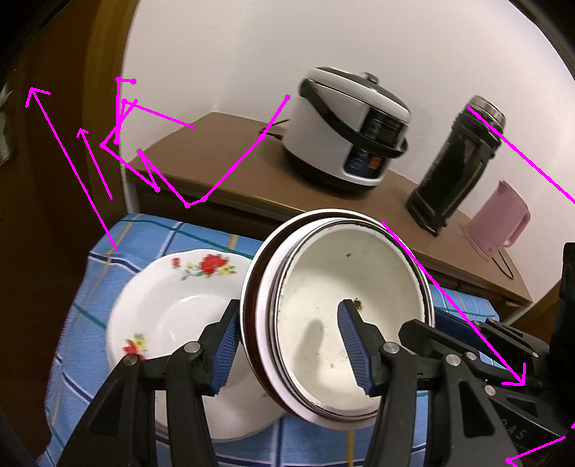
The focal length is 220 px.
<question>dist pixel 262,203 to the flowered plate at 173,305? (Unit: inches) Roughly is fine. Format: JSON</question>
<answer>{"estimate_in": 7}</answer>
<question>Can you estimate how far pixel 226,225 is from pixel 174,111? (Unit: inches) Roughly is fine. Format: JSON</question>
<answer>{"estimate_in": 11}</answer>
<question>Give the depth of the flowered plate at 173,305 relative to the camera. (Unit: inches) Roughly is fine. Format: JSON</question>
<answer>{"estimate_in": 8}</answer>
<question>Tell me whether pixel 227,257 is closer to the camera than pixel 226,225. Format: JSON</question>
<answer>{"estimate": true}</answer>
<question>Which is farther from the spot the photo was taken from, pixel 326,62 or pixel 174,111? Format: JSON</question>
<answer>{"estimate": "pixel 326,62"}</answer>
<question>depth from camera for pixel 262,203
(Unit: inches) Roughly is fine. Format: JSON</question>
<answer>{"estimate_in": 12}</answer>
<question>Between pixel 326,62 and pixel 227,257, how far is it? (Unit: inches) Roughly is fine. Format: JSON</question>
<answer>{"estimate_in": 22}</answer>
